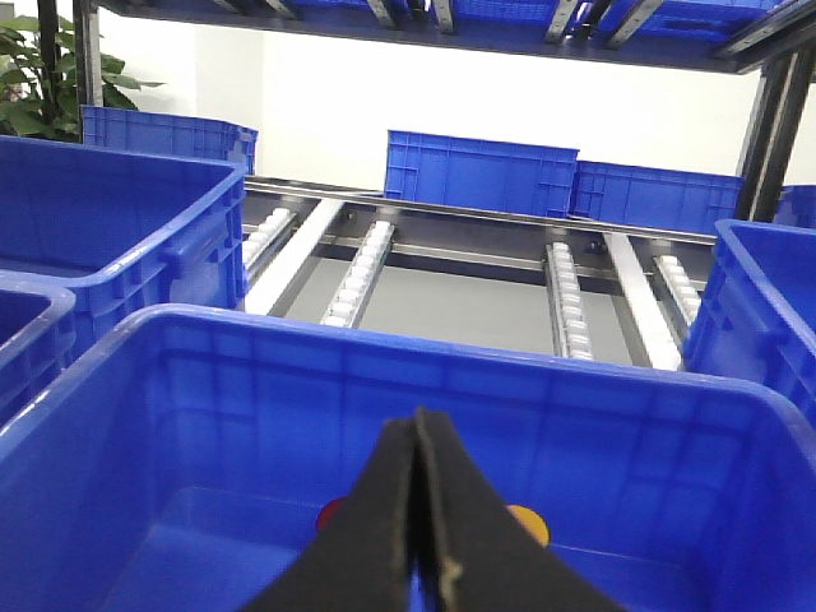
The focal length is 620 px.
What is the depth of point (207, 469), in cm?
47.2
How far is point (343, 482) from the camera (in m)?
0.459
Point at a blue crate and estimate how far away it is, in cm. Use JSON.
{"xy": [505, 177], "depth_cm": 128.6}
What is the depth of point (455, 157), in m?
1.283
